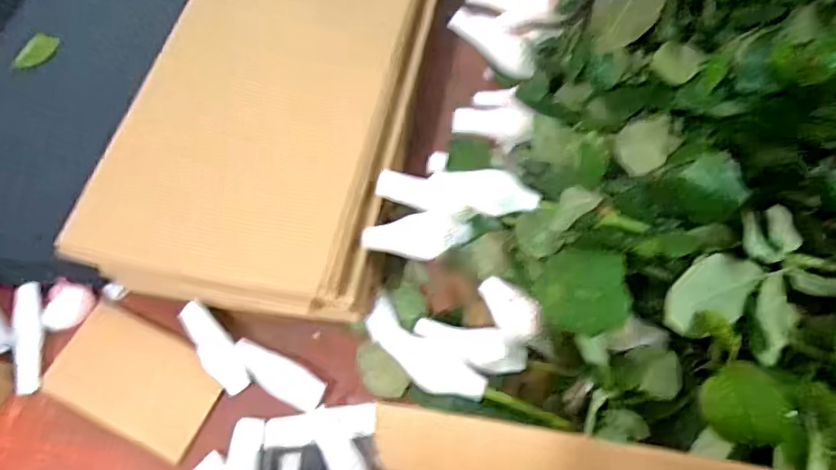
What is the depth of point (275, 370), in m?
0.438
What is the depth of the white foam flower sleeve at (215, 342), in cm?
45.4
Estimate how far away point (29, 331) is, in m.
0.457
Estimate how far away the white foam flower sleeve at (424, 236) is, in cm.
43.2
